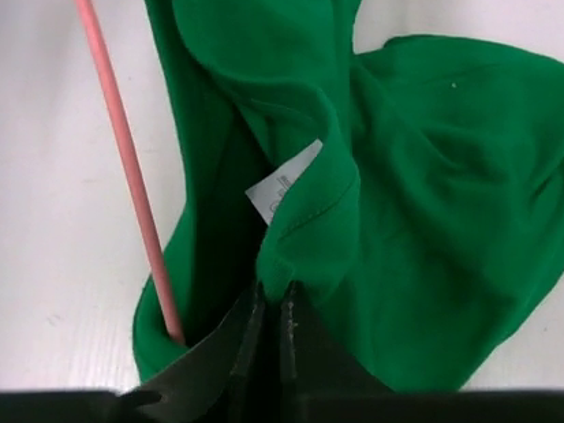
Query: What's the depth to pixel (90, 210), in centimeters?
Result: 34.4
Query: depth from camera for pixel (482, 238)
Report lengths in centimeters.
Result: 28.7
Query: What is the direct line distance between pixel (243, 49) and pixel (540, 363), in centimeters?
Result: 24.2
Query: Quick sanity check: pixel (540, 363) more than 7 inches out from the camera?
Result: yes
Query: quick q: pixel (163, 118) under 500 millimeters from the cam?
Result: yes
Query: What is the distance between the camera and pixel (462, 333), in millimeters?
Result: 282
